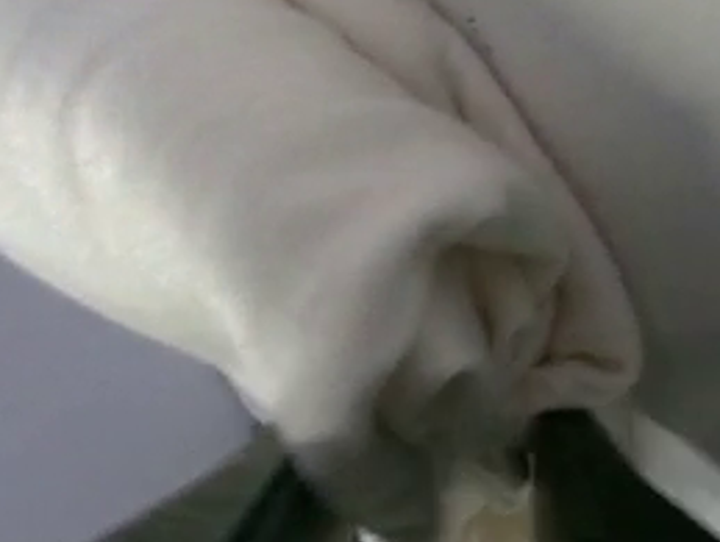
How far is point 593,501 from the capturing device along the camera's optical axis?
97mm

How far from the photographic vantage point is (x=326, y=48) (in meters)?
0.119

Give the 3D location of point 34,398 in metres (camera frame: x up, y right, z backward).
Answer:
(-0.083, -0.209, -0.736)

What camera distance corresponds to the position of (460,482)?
0.405ft

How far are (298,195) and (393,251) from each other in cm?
1.2

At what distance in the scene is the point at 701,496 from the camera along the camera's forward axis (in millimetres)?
142

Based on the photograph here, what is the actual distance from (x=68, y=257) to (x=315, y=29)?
1.58 inches

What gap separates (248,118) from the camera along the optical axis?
0.113 metres

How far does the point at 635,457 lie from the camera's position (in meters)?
0.157

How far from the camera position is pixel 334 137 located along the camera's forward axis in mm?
111

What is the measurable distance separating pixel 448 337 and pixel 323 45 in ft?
0.116

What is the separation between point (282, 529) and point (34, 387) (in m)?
0.674

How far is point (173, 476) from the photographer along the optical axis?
0.763 meters

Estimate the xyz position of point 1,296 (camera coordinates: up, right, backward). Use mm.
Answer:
(-16, -228, -729)

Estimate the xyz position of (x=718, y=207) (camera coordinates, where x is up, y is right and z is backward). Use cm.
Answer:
(0.6, 3.3, -9.9)

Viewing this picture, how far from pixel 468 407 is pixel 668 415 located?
36 mm

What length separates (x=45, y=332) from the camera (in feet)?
2.419
